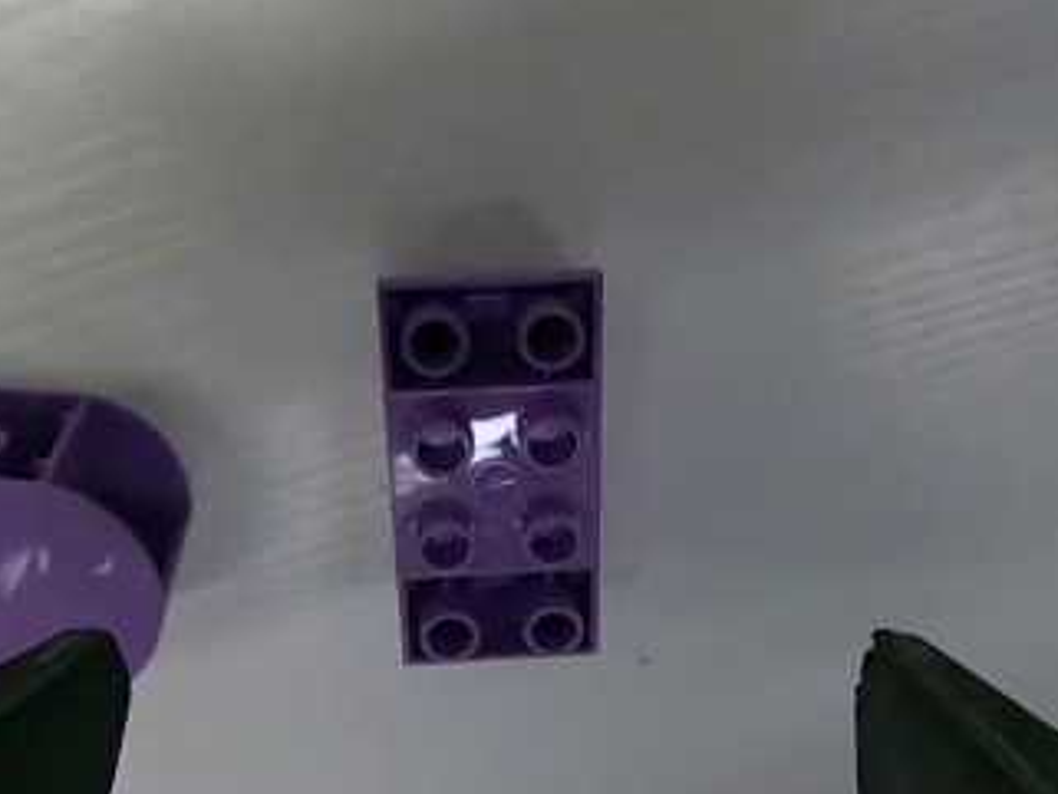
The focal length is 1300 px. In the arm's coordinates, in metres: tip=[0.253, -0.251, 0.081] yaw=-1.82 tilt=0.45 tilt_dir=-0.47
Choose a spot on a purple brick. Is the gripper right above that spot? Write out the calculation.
Purple brick: at (496, 469)
Where the gripper would land: (429, 501)
Error right in the image ~ 0.009 m
Error up in the image ~ 0.004 m
Image right, in the arm's axes = (cos(yaw), sin(yaw)) = (cos(-1.82), sin(-1.82)) = (-0.247, -0.969)
Image up, in the arm's axes = (-sin(yaw), cos(yaw)) = (0.969, -0.247)
Move = error right * image right + error up * image up = 0.009 * (-0.247, -0.969) + 0.004 * (0.969, -0.247) = (0.002, -0.010) m
New position = tip + move = (0.253, -0.251) + (0.002, -0.010) = (0.255, -0.261) m
Length of the move = sqrt(0.002**2 + (-0.010)**2) = 0.010 m
Lined up (within 0.02 m)? 0.010 < 0.02, so yes
